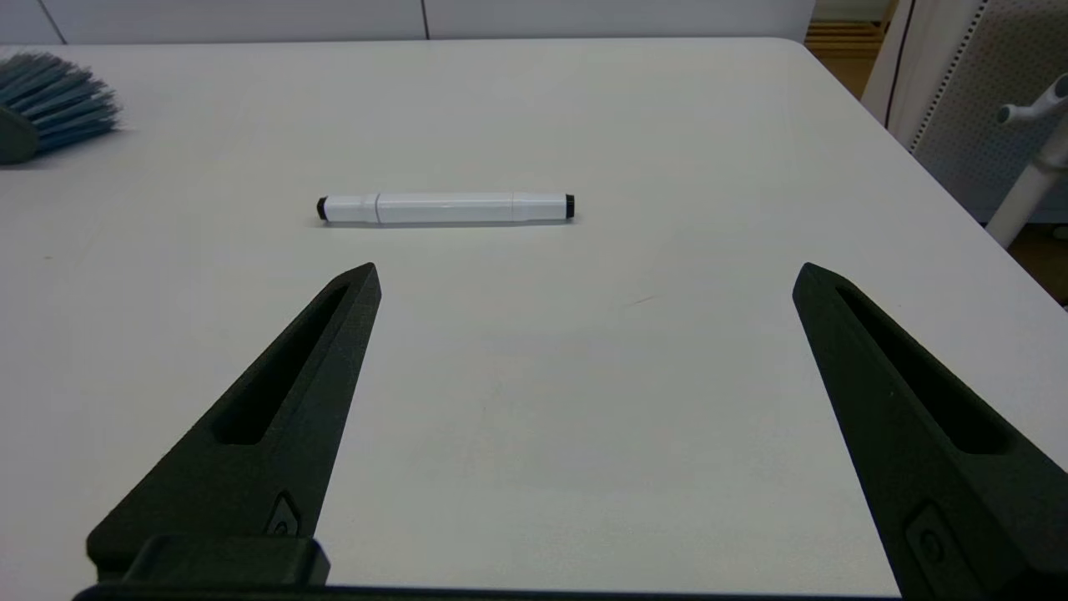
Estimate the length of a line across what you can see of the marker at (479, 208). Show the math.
Actual size: about 16.0 cm
Opposite edges: (317, 208), (573, 208)
Size in the image = 573 - 317 = 256 px
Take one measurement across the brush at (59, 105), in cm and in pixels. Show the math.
Actual size: about 6.8 cm
Opposite edges: (59, 58), (59, 148)
Size in the image = 148 - 58 = 90 px
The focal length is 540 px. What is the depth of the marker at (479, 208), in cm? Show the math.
Depth = focal length * actual size / size in the image = 540 * 16.0 / 256 = 33.8 cm
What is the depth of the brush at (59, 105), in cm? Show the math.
Depth = focal length * actual size / size in the image = 540 * 6.8 / 90 = 40.8 cm
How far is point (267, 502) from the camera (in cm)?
7.4
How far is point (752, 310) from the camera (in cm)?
28.1
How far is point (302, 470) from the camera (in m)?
0.09
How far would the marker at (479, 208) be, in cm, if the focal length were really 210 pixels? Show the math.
Depth = focal length * actual size / size in the image = 210 * 16.0 / 256 = 13.1 cm
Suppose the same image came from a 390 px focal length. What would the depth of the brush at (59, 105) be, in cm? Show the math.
Depth = focal length * actual size / size in the image = 390 * 6.8 / 90 = 29.5 cm
